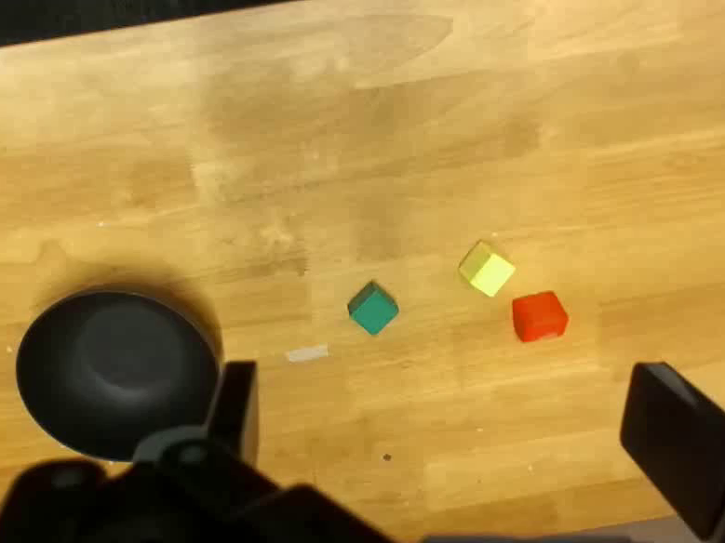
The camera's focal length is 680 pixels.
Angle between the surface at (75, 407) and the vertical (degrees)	37
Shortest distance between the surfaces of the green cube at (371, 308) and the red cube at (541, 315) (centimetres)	11.7
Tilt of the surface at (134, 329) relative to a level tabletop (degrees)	9
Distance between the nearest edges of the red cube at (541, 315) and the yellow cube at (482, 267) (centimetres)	3.1
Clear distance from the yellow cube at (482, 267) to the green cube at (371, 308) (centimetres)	6.5
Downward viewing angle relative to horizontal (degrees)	68
